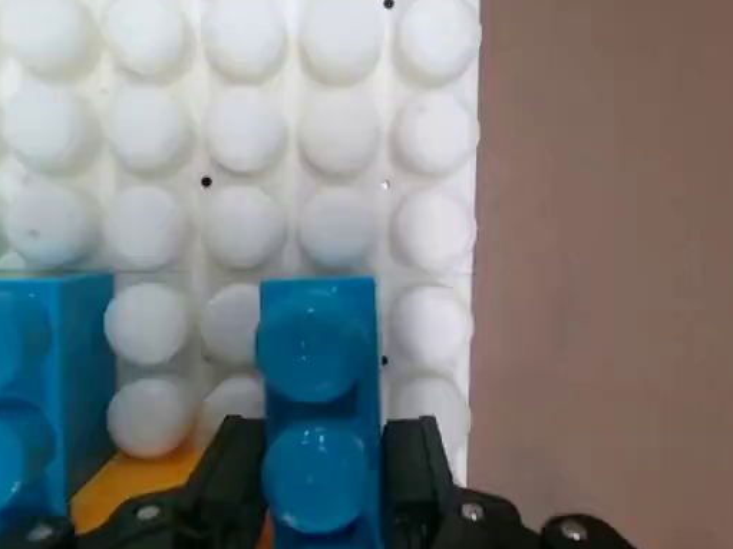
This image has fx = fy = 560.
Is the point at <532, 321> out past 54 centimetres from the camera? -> No.
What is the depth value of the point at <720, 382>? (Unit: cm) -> 22.8 centimetres.
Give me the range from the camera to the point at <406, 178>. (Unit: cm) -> 18.8 centimetres.
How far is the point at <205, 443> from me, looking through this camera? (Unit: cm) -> 19.0 centimetres.
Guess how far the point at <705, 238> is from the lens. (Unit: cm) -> 22.3 centimetres.
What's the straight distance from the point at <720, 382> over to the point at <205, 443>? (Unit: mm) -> 206 millimetres.
